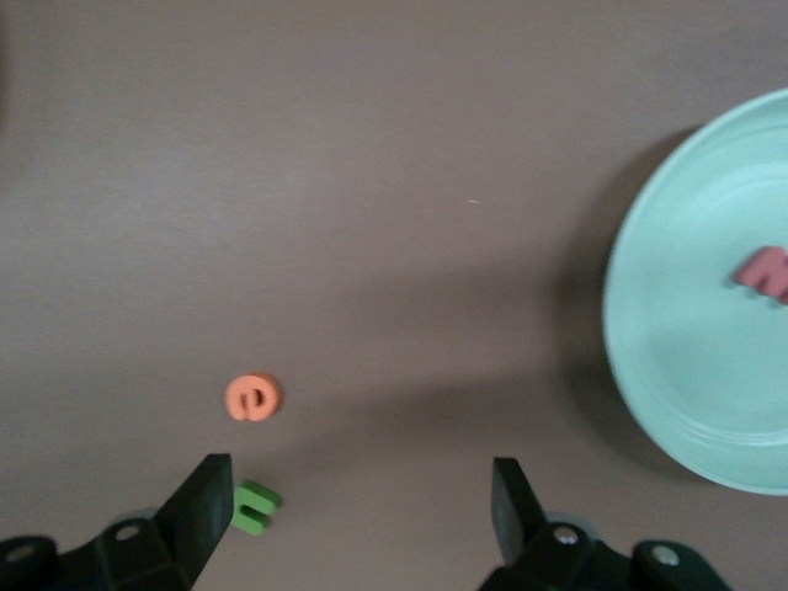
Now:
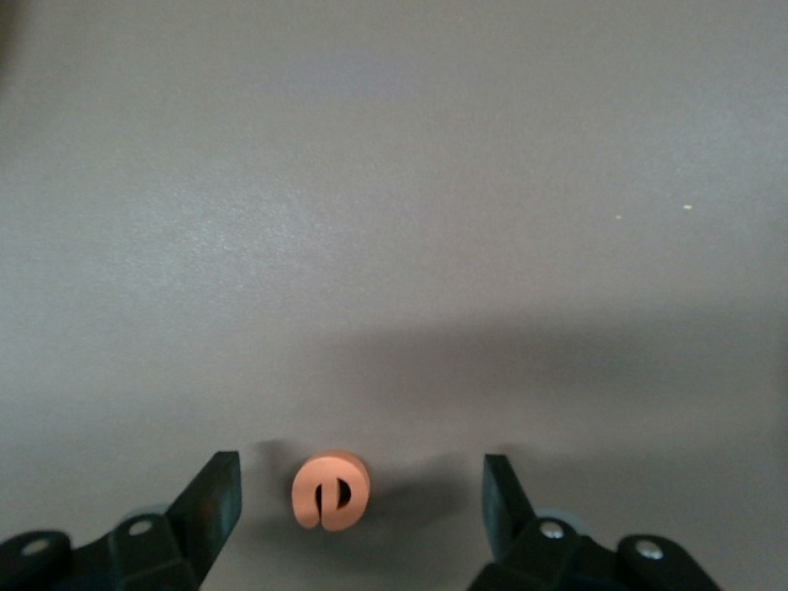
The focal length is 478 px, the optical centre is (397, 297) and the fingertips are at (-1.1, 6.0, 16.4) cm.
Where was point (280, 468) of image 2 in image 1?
[219, 385]
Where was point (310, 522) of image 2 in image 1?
[239, 416]
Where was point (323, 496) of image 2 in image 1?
[247, 400]
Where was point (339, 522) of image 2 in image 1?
[258, 416]
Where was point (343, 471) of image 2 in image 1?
[259, 384]
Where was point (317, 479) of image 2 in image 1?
[241, 389]
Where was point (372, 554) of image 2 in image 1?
[284, 435]
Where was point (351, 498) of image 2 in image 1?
[266, 401]
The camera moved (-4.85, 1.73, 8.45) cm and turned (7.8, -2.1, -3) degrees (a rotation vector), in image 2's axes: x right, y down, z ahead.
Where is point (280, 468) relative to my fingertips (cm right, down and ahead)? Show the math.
Same point in image 1: (219, 385)
Lens distortion: small
With the camera's turn undone = (219, 385) rotated by (-7.8, 2.1, 3) degrees = (227, 443)
Shift in x = 227 - 280 = -53 px
Pixels from centre = 227 - 397 = -170 px
Depth = (focal length · move right - pixels from centre · move ahead) / shift = (478 · (-4.85) - (-170) · 8.45) / (-53) = (-2318.3 - (-1436.5)) / (-53) = -881.8 / (-53) = 16.6 cm
Right of the camera = (x - centre x) · depth / focal length = (280 - 397) · 16.6 / 478 = -4.1 cm
Down from the camera = (y - centre y) · depth / focal length = (468 - 297) · 16.6 / 478 = 5.9 cm
Offset = (right, down, depth) - fingertips = (-4.1, 5.9, 16.6) - (-1.1, 6.0, 16.4) = (-3.0, -0.1, 0.2) cm
Would closing now pinch that exact spot? maybe
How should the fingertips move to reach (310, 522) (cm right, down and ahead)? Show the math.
Same point in image 1: (239, 416)
Lens distortion: small
With the camera's turn undone = (239, 416) rotated by (-7.8, 2.1, 3) degrees = (244, 478)
Shift in x = 244 - 310 = -66 px
Pixels from centre = 244 - 397 = -153 px
Depth = (focal length · move right - pixels from centre · move ahead) / shift = (478 · (-4.85) - (-153) · 8.45) / (-66) = (-2318.3 - (-1292.85)) / (-66) = -1025.45 / (-66) = 15.5 cm
Right of the camera = (x - centre x) · depth / focal length = (310 - 397) · 15.5 / 478 = -2.8 cm
Down from the camera = (y - centre y) · depth / focal length = (522 - 297) · 15.5 / 478 = 7.3 cm
Offset = (right, down, depth) - fingertips = (-2.8, 7.3, 15.5) - (-1.1, 6.0, 16.4) = (-1.7, 1.3, -0.9) cm
Would closing now pinch that exact spot? maybe
